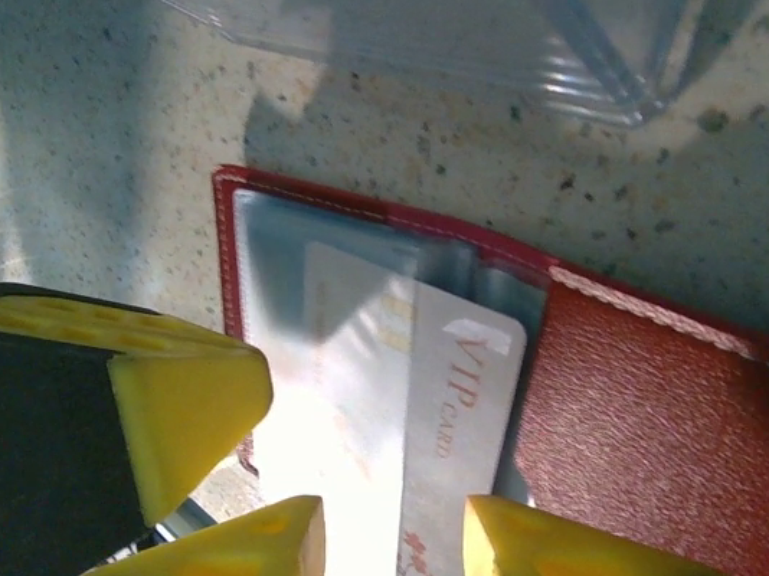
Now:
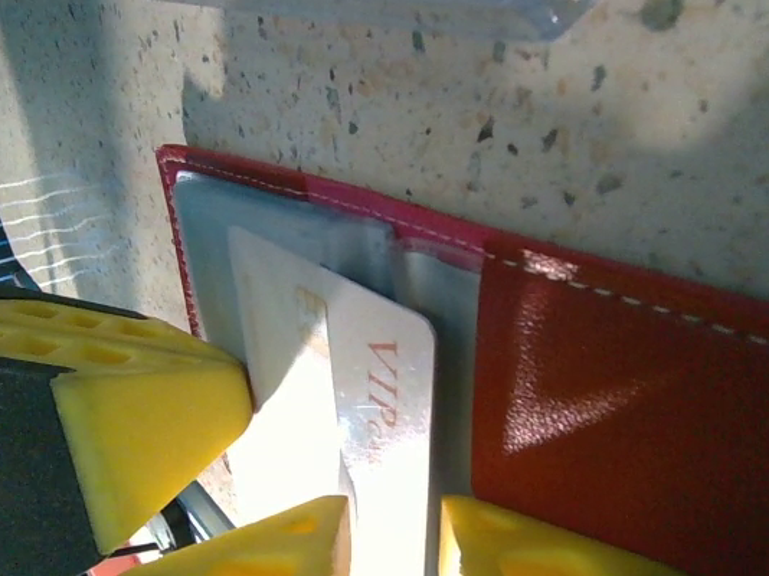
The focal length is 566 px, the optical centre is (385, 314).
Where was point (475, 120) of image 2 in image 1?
[559, 174]
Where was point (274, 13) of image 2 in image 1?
[371, 73]
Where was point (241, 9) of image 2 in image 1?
[333, 64]
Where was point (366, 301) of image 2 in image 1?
[455, 306]
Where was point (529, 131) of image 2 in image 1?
[604, 186]
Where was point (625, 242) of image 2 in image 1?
[673, 265]
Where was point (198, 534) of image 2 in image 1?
[161, 540]
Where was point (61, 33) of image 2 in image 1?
[85, 52]
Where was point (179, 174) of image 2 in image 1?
[237, 192]
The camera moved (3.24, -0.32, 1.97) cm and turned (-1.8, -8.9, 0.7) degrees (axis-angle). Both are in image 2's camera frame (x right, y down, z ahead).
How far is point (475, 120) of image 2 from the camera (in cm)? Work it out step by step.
Same point in image 1: (559, 174)
Lens distortion: small
Without the rotation = (559, 174) rotated by (1.8, 8.9, -0.7) degrees = (661, 143)
Shift in x = 661 - 475 = 186 px
Pixels from centre = 661 - 385 = 276 px
Depth = (focal length × move right - pixels from centre × move ahead) / shift = (566 × 3.24 - 276 × 1.97) / 186 = (1833.84 - 543.72) / 186 = 1290.12 / 186 = 6.9 cm
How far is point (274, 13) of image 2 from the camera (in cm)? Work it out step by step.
Same point in image 1: (371, 73)
Lens distortion: small
Without the rotation = (371, 73) rotated by (1.8, 8.9, -0.7) degrees = (457, 49)
Shift in x = 457 - 274 = 183 px
Pixels from centre = 457 - 385 = 72 px
Depth = (focal length × move right - pixels from centre × move ahead) / shift = (566 × 3.24 - 72 × 1.97) / 183 = (1833.84 - 141.84) / 183 = 1692 / 183 = 9.2 cm
